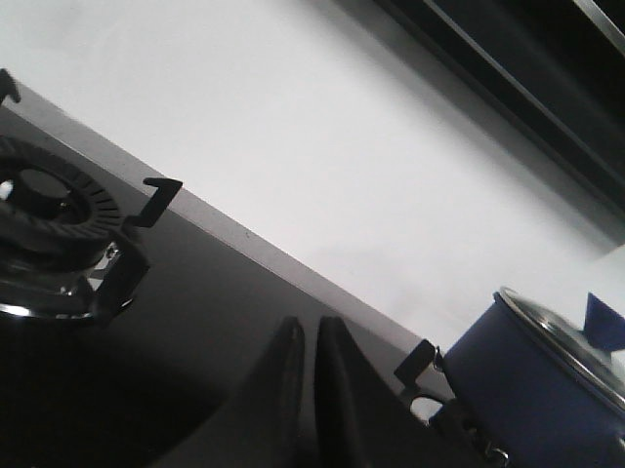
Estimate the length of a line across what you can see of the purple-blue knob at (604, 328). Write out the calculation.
Actual span: about 4.0 cm
Edges: (604, 302), (604, 351)
Span in the image = 351 - 302 = 49 px
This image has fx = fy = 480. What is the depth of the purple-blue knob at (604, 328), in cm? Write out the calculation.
Depth = focal length * actual span / span in the image = 480 * 4.0 / 49 = 39.2 cm
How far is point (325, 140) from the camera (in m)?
0.590
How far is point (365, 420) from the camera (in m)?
0.071
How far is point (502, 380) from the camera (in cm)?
37.4
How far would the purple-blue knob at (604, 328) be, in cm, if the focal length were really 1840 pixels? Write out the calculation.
Depth = focal length * actual span / span in the image = 1840 * 4.0 / 49 = 150.2 cm
